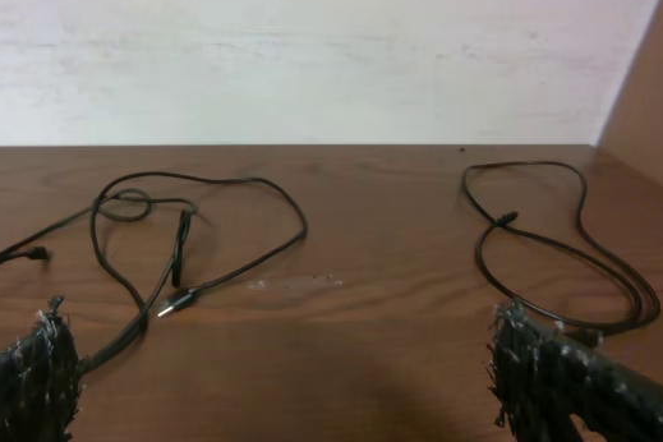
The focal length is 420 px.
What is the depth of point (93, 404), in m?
0.261
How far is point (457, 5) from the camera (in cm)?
54.2
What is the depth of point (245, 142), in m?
0.620
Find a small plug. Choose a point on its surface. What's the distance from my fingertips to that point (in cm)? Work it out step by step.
Where the fingertips would meet: at (277, 362), depth ≈ 9.5 cm
Small plug: at (182, 299), depth ≈ 33.6 cm
Ahead = object depth - fingertip depth = 33.6 - 9.5 = 24.1 cm
Right of the fingertips ≈ -7.8 cm
Down from the fingertips ≈ 3.7 cm
Straight-line distance = sqrt(ahead^2 + right^2 + down^2) = sqrt(24.1^2 + (-7.8)^2 + 3.7^2) = 25.6 cm
